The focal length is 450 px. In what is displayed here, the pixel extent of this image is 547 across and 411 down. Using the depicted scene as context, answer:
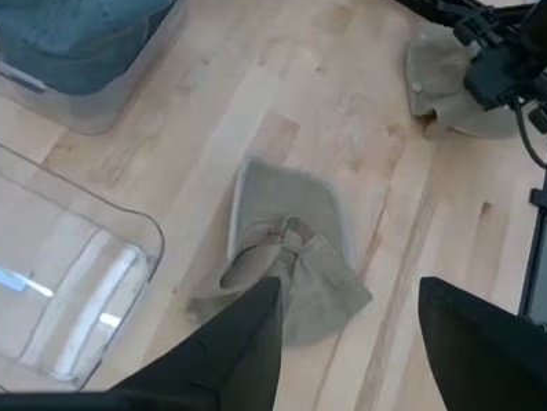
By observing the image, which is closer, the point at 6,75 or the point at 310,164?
the point at 6,75

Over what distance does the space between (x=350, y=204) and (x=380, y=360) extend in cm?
19.1

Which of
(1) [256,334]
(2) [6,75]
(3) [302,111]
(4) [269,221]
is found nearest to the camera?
(1) [256,334]

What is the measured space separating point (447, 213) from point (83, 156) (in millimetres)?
458

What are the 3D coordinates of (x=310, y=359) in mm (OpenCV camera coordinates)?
(42, 171, 492)

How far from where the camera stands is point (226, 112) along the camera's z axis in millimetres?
560

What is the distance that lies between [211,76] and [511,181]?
1.491ft

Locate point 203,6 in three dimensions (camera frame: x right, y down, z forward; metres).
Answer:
(-0.091, -0.262, 0.598)

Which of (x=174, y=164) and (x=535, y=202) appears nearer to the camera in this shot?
(x=174, y=164)

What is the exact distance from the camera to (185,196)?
51.5 cm

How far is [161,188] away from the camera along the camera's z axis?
51.2 centimetres

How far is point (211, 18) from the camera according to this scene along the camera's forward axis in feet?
1.956

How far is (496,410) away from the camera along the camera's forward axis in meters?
0.067

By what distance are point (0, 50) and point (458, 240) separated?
0.572 m

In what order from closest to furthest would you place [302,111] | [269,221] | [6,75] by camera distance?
1. [6,75]
2. [269,221]
3. [302,111]

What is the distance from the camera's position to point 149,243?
0.491 m

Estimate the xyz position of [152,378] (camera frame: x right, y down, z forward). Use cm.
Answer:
(-1.7, 2.4, 6.2)

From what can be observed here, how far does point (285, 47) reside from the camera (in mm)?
611

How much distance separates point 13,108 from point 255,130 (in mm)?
266

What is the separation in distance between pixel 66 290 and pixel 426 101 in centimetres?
50.0

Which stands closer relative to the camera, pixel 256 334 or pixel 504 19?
pixel 256 334

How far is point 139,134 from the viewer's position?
0.525 metres

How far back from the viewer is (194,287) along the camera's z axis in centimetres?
48.7
